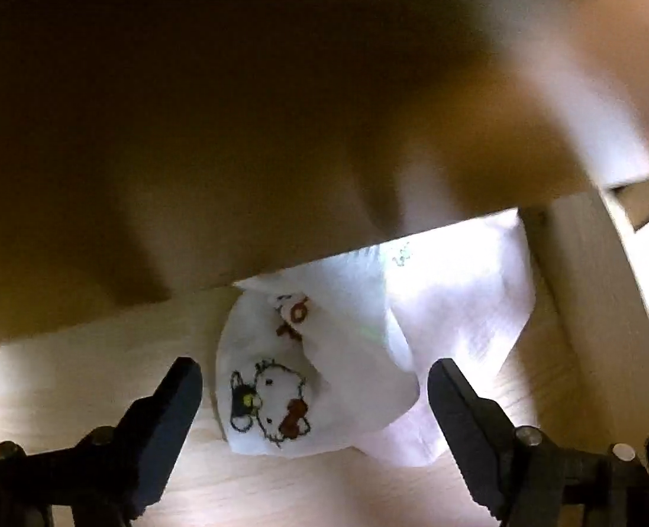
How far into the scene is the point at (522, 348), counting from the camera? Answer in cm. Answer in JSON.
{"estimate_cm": 17.0}
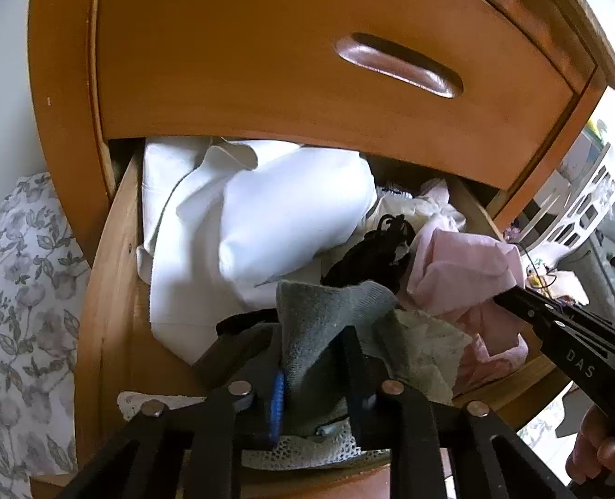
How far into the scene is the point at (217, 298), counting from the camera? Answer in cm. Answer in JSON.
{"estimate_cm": 17.2}
